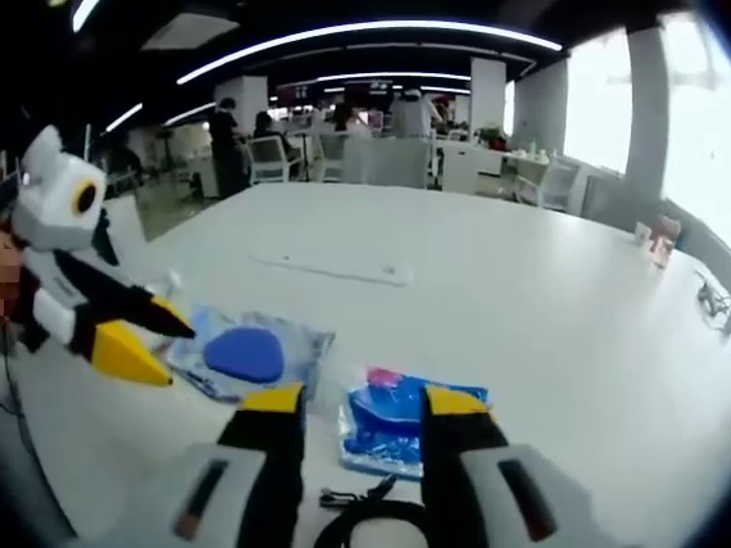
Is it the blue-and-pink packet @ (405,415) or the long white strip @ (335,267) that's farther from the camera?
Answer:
the long white strip
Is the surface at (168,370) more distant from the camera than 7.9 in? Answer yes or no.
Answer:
yes
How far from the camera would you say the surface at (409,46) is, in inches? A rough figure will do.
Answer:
approximately 144 in
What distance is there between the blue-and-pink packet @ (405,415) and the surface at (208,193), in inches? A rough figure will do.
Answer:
approximately 183 in
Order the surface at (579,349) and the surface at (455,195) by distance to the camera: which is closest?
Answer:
the surface at (579,349)
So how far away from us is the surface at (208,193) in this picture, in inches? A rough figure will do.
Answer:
approximately 148 in
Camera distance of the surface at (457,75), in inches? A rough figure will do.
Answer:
approximately 169 in
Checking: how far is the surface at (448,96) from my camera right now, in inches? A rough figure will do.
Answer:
approximately 180 in
